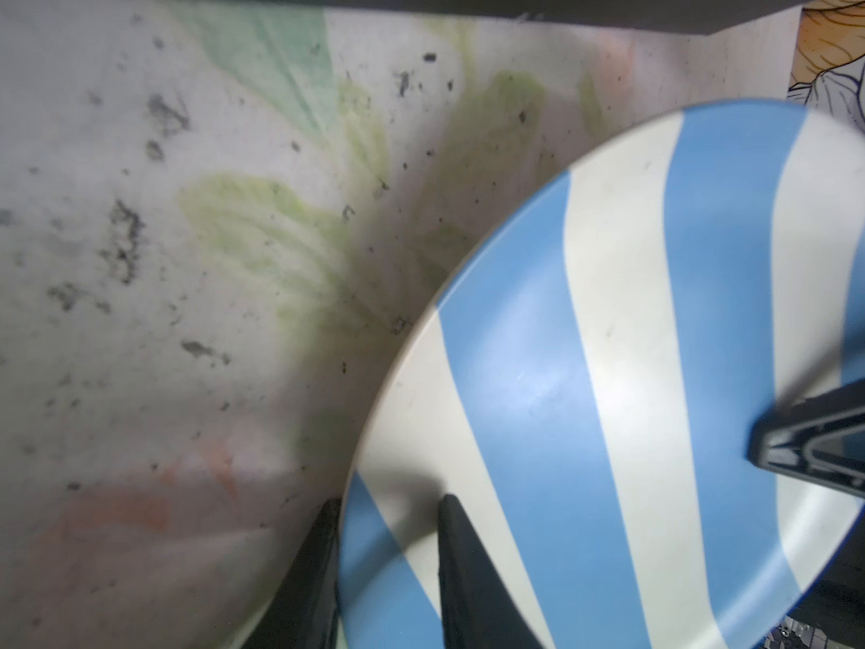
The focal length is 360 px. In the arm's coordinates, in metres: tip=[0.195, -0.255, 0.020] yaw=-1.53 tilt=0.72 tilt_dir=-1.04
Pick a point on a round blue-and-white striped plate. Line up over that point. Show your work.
Round blue-and-white striped plate: at (699, 282)
Where the gripper would land: (389, 523)
Offset right in the image ≈ 0.072 m
Offset up in the image ≈ 0.057 m
Image right, in the arm's axes = (cos(yaw), sin(yaw)) = (cos(-1.53), sin(-1.53)) = (0.041, -0.999)
Image up, in the arm's axes = (-sin(yaw), cos(yaw)) = (0.999, 0.041)
Move = offset right · image right + offset up · image up = 0.072 · (0.041, -0.999) + 0.057 · (0.999, 0.041) = (0.060, -0.070) m
Target = tip + move = (0.195, -0.255) + (0.060, -0.070) = (0.255, -0.325) m
Length of the move = √(0.060² + (-0.070)²) = 0.092 m
Already lined up (within 0.02 m)? 0.092 ≥ 0.02, so no
